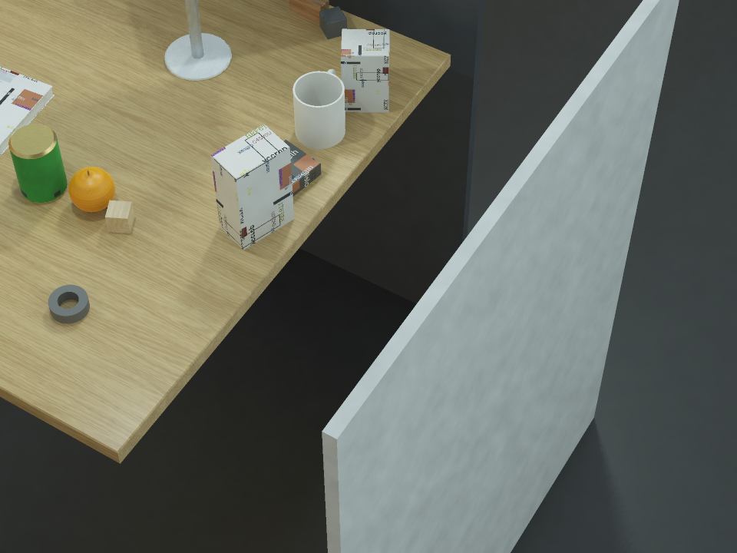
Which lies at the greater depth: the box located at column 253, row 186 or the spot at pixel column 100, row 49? spot at pixel column 100, row 49
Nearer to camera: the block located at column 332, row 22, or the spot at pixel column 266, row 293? block located at column 332, row 22
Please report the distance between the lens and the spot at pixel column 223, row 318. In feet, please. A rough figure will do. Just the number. 7
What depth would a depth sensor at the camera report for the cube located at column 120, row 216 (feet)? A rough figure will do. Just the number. 8
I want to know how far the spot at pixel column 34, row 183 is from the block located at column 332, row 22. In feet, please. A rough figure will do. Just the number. 2
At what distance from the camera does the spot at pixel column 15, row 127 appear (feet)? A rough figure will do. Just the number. 8
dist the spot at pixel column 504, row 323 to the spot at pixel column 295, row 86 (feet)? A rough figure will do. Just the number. 2
